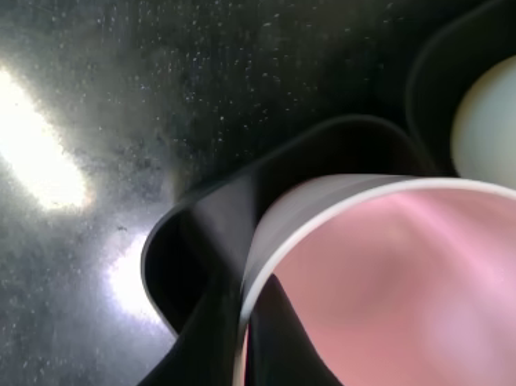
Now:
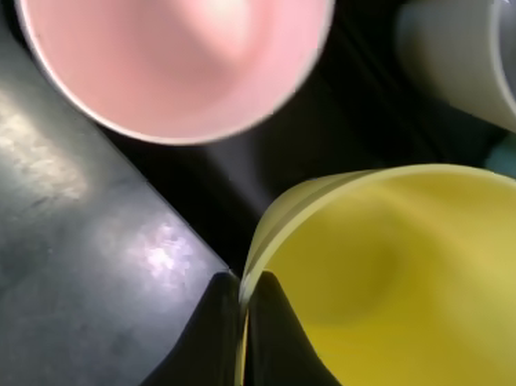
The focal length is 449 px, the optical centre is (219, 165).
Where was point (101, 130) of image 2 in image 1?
hidden
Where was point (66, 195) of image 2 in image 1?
out of view
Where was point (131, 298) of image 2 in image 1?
out of view
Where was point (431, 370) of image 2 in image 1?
out of view
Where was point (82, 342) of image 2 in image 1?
out of view
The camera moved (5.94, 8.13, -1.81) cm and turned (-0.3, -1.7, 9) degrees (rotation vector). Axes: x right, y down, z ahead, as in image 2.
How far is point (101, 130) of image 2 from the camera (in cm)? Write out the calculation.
Same point in image 1: hidden, so can't triangulate
Depth ~ 19.9 cm
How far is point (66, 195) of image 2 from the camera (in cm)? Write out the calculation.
Same point in image 1: out of view, so can't triangulate
Depth ~ 20.3 cm
